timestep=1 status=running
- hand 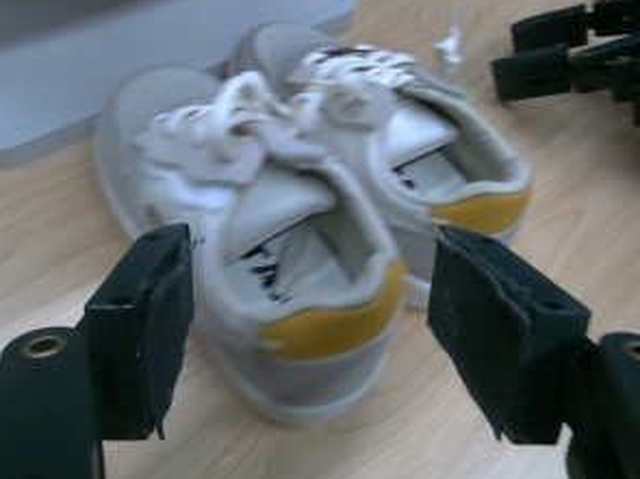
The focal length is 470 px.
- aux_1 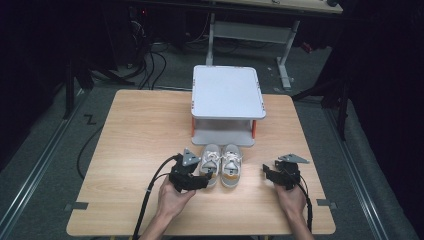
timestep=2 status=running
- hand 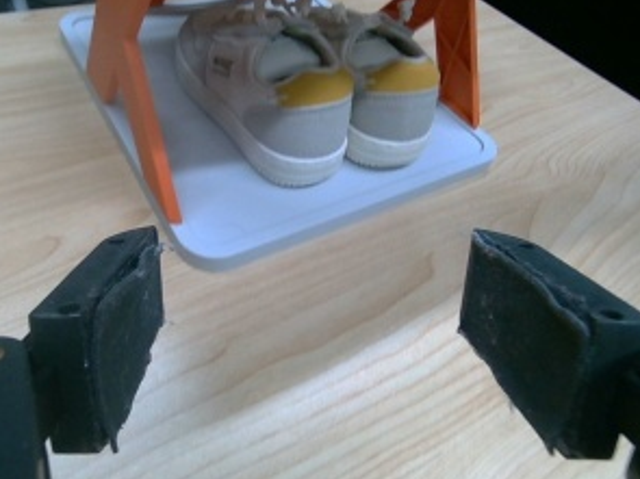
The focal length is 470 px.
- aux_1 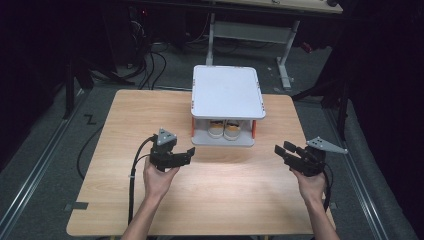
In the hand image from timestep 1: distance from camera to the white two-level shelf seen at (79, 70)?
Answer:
It's 8.7 in away.
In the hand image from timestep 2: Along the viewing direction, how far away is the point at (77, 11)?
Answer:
Depth: 13.7 in.
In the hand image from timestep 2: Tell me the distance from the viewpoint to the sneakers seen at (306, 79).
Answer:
9.7 in or so.
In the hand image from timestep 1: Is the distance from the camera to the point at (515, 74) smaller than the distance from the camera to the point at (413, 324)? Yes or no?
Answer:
no
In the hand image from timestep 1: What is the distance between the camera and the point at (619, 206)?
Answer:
Somewhere near 10.4 in.
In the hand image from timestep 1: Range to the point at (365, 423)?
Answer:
Depth: 6.9 in.
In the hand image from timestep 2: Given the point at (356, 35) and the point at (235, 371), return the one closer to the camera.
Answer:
The point at (235, 371) sits closer.
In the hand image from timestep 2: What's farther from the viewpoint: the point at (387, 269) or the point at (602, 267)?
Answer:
The point at (602, 267) sits farther back.
